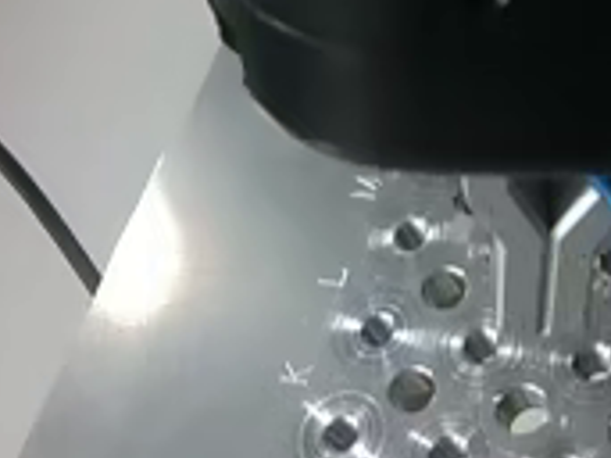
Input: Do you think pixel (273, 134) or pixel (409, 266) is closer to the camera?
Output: Of pixel (409, 266) and pixel (273, 134), the one nearer the lens is pixel (409, 266).
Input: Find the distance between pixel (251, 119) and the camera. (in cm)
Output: The depth of pixel (251, 119) is 23.4 cm.
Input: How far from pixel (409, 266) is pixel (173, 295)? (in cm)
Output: The vector from pixel (173, 295) to pixel (409, 266) has a length of 4.8 cm.
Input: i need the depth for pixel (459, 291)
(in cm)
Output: Pixel (459, 291) has a depth from the camera of 19.3 cm.
